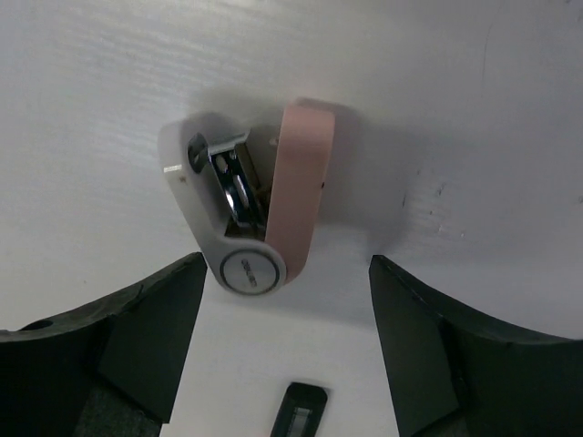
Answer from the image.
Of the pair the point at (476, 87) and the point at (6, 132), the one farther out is the point at (6, 132).
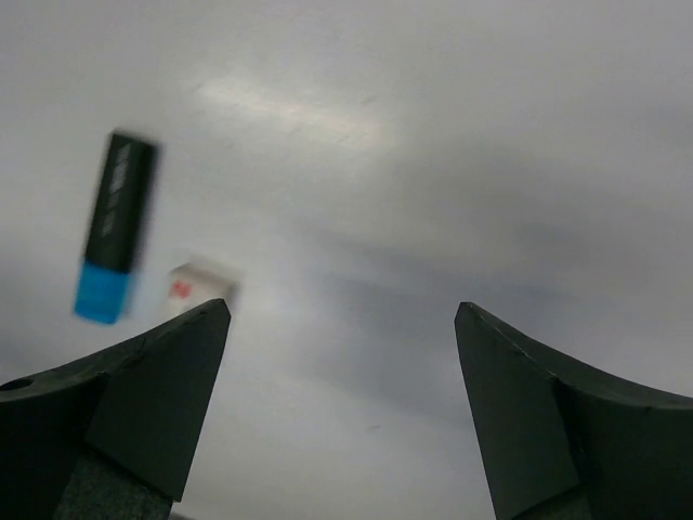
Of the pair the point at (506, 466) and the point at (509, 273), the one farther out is the point at (509, 273).
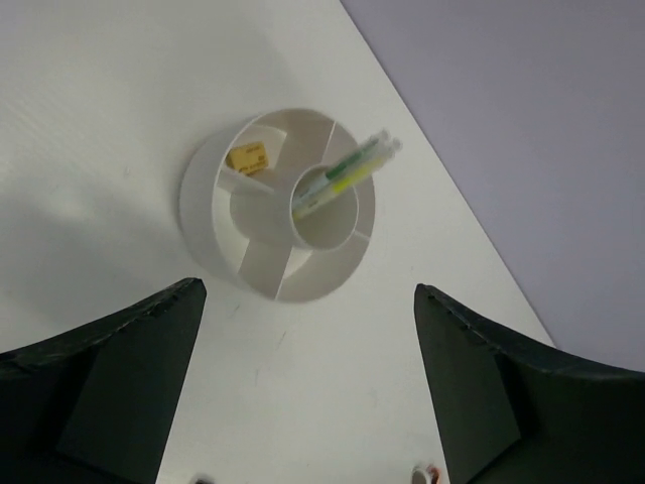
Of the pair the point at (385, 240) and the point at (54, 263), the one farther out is the point at (385, 240).
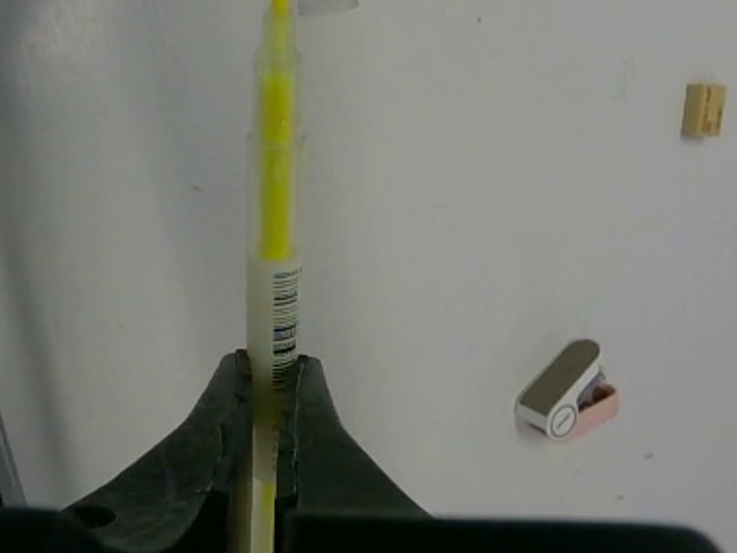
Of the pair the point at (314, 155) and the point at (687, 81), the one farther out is the point at (687, 81).
